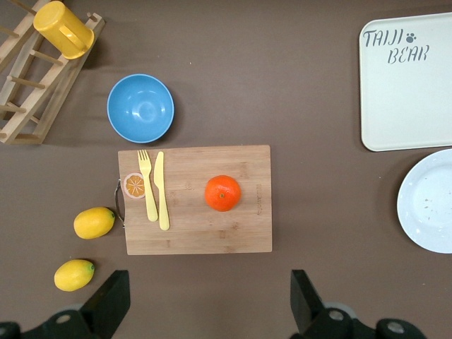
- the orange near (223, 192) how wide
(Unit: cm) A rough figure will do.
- I'd say 7 centimetres.
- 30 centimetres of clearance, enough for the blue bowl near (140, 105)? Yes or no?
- yes
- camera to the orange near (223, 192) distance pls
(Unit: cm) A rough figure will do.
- Maybe 54 centimetres.
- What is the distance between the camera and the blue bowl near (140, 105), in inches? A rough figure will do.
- It's about 23 inches away.
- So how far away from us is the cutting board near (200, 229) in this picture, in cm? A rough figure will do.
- Depth: 61 centimetres.
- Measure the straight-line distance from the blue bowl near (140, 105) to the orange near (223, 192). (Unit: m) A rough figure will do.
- My estimate is 0.26 metres.
